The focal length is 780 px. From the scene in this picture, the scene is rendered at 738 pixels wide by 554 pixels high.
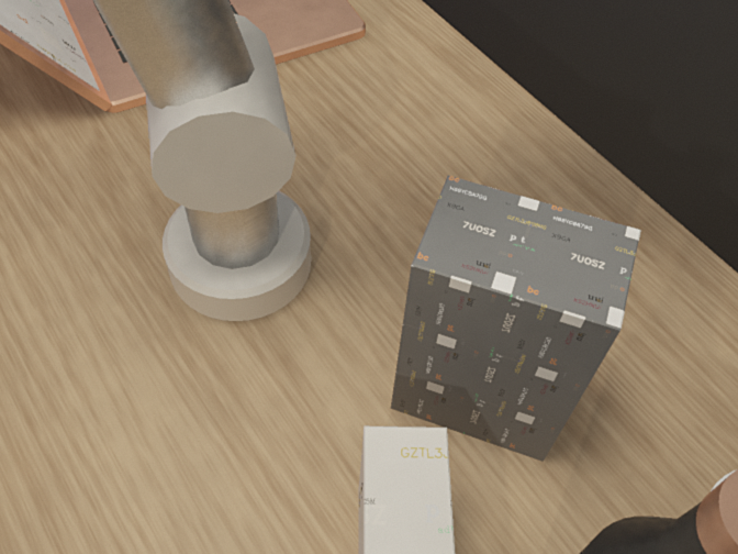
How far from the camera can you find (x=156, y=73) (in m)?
0.370

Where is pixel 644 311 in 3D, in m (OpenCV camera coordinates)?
(0.189, 0.024, 0.541)

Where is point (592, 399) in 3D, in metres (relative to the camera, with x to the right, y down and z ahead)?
(0.142, 0.078, 0.501)

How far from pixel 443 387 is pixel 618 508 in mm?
128

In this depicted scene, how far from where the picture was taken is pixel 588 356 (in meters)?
0.373

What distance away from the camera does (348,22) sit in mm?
689

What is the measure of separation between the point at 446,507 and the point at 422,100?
1.261ft

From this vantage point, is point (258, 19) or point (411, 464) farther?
point (258, 19)

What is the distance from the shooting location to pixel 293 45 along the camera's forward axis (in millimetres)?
669

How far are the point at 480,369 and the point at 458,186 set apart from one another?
0.099m

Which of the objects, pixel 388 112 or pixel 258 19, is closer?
pixel 388 112

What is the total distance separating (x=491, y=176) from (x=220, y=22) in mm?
295

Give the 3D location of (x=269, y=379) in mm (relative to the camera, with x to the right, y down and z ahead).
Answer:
(-64, 66, 499)

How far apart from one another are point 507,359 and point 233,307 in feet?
0.628

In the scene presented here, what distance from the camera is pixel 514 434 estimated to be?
0.460m

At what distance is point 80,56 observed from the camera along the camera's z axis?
63.1 centimetres

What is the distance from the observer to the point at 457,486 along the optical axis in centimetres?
46.4

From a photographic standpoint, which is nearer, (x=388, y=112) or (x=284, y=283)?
(x=284, y=283)

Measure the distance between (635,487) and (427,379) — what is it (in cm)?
14.4

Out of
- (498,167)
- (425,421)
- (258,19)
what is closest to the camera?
(425,421)

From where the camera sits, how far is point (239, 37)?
38.8 centimetres

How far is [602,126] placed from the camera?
1.031m

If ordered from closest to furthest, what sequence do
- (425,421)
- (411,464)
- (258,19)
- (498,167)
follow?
(411,464) → (425,421) → (498,167) → (258,19)
